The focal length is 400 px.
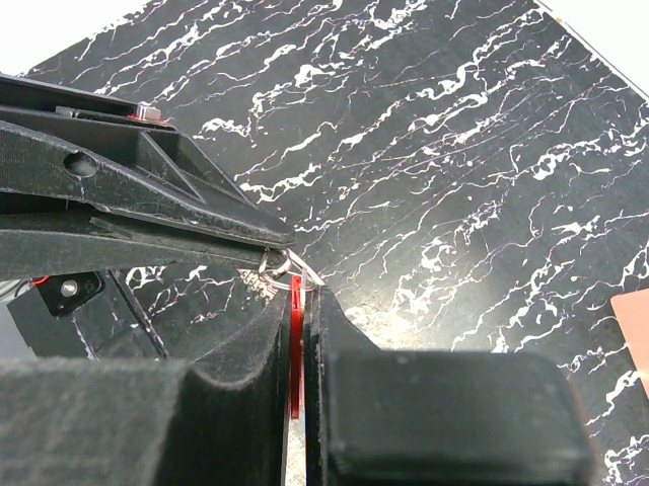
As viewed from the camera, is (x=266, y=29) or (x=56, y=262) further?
(x=266, y=29)

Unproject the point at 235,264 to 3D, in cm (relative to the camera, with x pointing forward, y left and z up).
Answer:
(16.2, 3.6, -0.7)

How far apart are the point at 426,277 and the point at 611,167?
28.8cm

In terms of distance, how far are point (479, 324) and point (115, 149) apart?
0.421m

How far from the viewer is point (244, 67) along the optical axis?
1.869ft

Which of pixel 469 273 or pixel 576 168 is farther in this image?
pixel 576 168

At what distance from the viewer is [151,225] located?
0.494 feet

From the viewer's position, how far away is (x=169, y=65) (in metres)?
0.576

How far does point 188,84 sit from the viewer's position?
566mm

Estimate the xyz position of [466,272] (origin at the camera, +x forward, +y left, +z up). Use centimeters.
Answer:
(47.9, -17.0, -3.1)

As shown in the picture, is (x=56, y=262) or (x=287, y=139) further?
(x=287, y=139)

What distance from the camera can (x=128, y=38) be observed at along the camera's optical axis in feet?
1.942

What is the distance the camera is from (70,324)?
47.9 centimetres

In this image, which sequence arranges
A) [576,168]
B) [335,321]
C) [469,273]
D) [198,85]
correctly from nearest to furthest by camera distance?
[335,321] < [469,273] < [576,168] < [198,85]

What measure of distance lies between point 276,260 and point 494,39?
1.873 feet

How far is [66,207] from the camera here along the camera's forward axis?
0.141m

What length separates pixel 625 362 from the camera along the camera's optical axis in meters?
0.445

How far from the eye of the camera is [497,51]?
0.564 m

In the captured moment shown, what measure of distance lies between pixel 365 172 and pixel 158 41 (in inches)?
14.71

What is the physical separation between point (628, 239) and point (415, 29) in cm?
40.2

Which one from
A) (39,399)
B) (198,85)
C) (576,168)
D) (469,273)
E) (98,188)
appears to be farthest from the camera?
(198,85)

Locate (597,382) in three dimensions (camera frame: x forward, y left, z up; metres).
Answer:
(0.441, -0.305, -0.152)

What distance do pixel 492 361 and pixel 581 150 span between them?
595 mm
